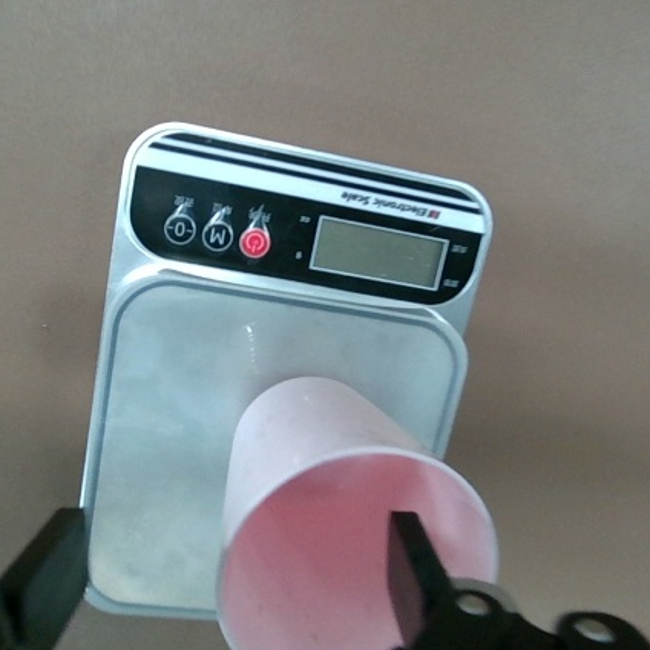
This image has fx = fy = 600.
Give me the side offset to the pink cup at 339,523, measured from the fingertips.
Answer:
Estimate: 3.4 centimetres right.
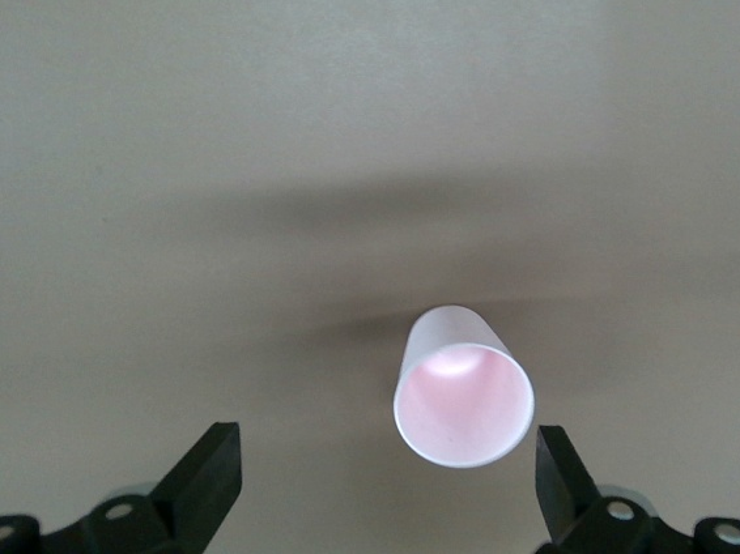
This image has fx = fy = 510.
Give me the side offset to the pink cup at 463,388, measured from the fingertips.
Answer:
Estimate: 3.7 centimetres right.
